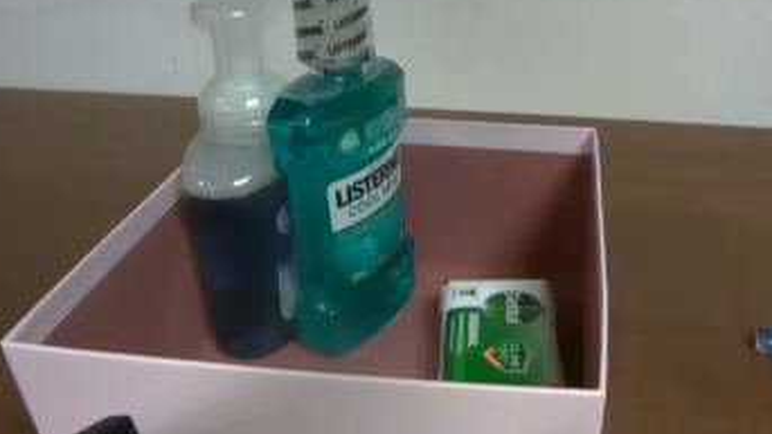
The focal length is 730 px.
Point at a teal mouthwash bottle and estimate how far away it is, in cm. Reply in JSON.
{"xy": [336, 115], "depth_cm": 30.3}
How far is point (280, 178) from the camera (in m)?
0.32
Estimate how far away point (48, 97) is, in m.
0.65
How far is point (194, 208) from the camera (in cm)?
31.7
